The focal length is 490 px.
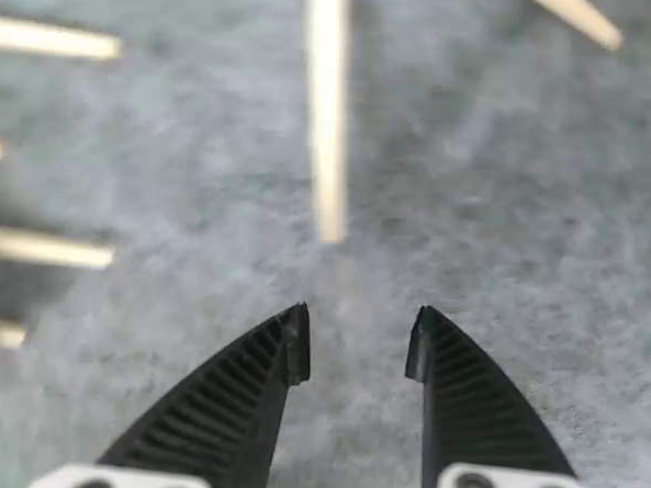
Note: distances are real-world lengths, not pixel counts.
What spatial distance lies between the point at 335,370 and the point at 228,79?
0.090 m

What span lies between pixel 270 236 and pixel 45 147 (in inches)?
2.36

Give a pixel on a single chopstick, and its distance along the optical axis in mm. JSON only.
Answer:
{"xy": [327, 111], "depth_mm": 106}

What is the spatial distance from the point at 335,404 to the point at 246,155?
8.5 centimetres

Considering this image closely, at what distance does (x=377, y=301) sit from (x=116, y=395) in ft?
0.309

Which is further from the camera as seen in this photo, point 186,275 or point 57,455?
point 57,455

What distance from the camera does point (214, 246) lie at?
13.7cm

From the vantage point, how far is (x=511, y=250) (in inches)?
5.10

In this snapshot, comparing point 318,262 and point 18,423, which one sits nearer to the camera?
point 318,262

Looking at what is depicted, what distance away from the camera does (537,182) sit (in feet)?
0.395

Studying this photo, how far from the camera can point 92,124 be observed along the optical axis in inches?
4.89

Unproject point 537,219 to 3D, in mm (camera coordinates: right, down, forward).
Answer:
(54, -6, 125)

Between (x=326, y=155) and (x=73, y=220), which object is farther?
(x=73, y=220)

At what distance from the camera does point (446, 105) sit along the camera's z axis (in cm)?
11.4

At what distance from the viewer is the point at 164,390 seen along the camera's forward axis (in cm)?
16.5

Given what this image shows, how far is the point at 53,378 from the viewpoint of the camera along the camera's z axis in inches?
6.53

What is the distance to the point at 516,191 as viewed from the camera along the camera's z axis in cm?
12.2

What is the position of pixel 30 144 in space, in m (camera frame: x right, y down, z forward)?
(-0.074, -0.025, 0.127)
